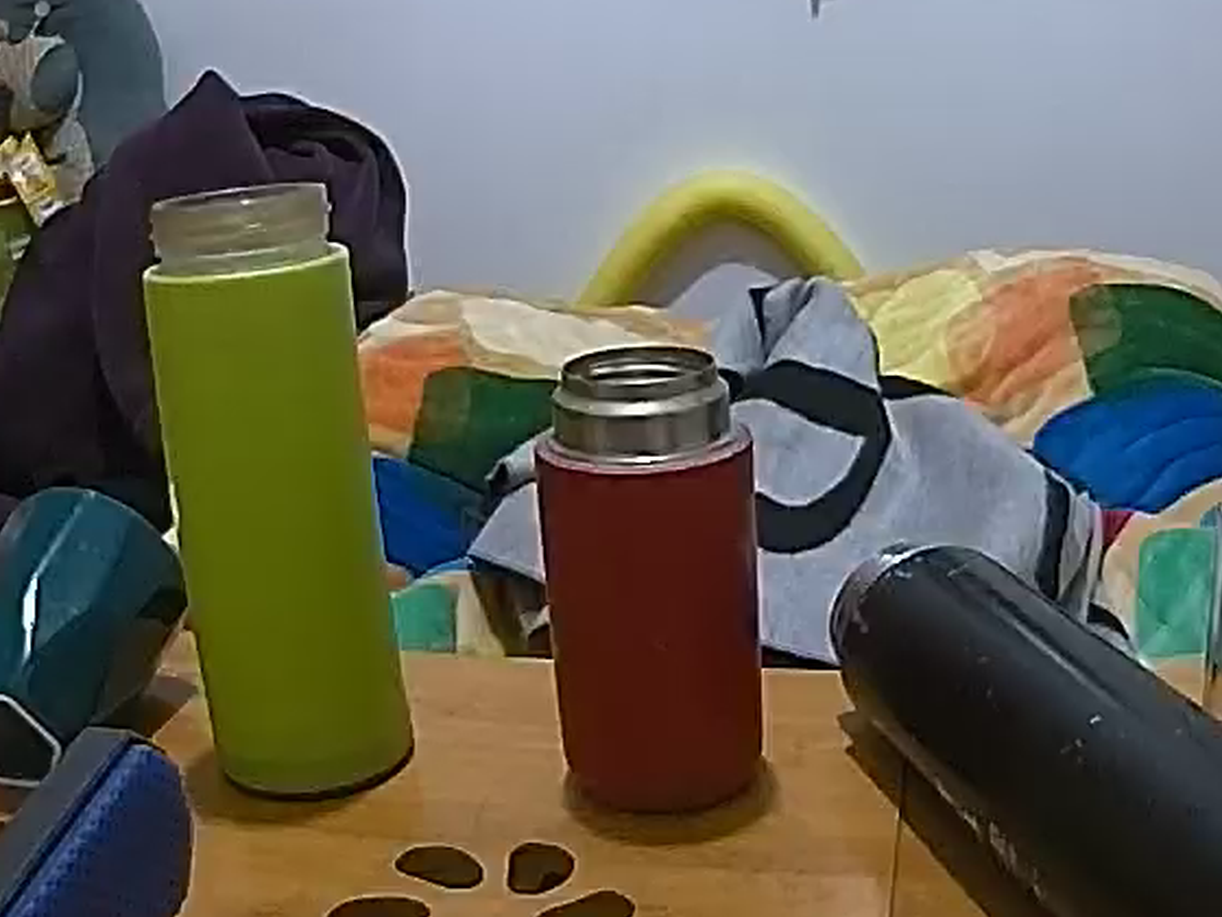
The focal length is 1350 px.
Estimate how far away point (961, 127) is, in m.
1.871
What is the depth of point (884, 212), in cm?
192.5
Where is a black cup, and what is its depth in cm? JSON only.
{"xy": [1092, 813], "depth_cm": 28.5}
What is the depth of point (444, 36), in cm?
191.5
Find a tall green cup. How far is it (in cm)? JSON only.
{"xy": [278, 496], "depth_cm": 36.9}
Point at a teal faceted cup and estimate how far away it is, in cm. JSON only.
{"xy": [55, 605], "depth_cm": 39.3}
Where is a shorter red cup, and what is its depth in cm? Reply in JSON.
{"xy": [655, 584], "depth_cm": 36.2}
